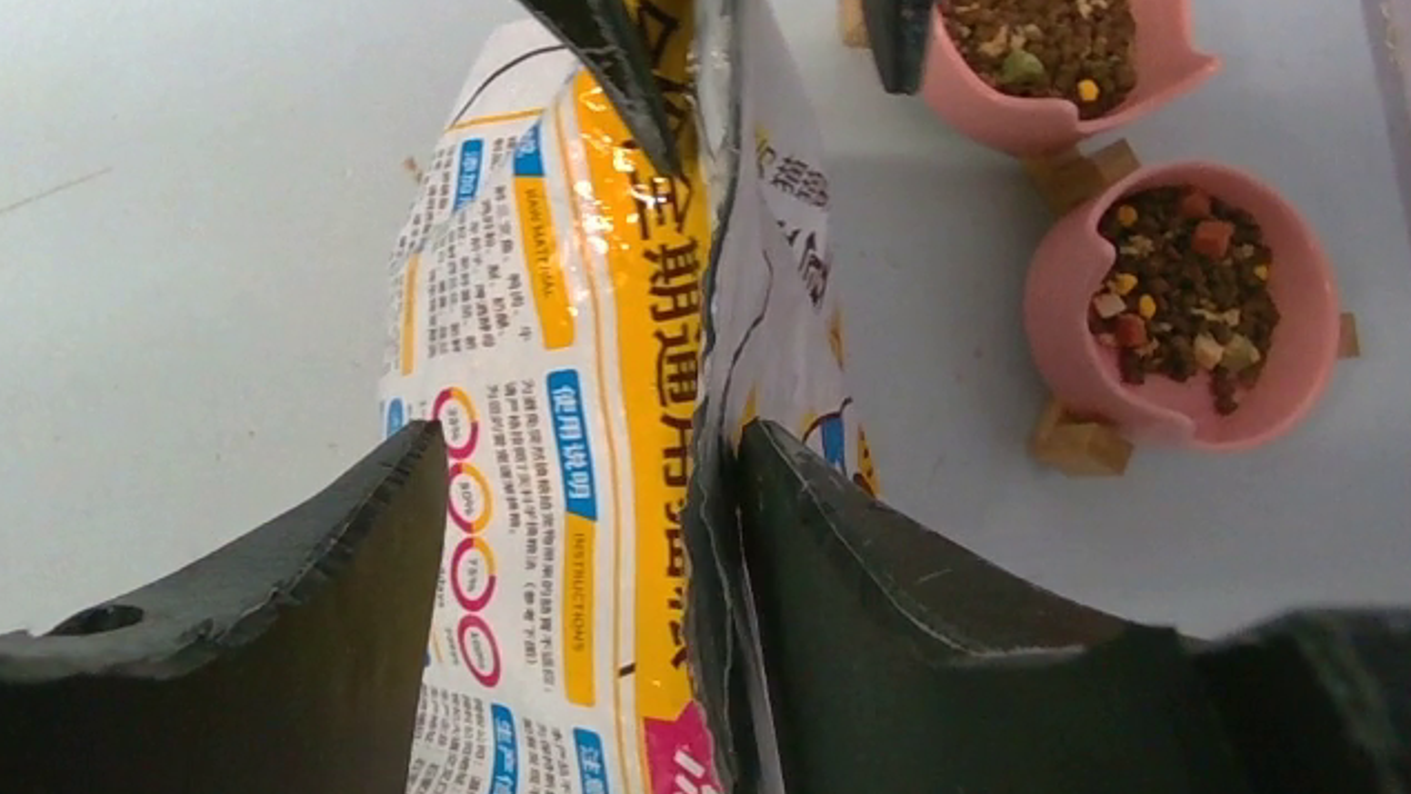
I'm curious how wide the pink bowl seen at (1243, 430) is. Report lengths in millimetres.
134 millimetres.
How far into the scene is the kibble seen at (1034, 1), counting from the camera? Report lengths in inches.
17.1 inches.
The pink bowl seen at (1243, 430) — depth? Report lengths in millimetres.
413 millimetres.
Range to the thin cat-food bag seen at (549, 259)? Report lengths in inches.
8.6 inches.
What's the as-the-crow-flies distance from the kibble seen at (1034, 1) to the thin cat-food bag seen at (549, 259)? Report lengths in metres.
0.330 metres.
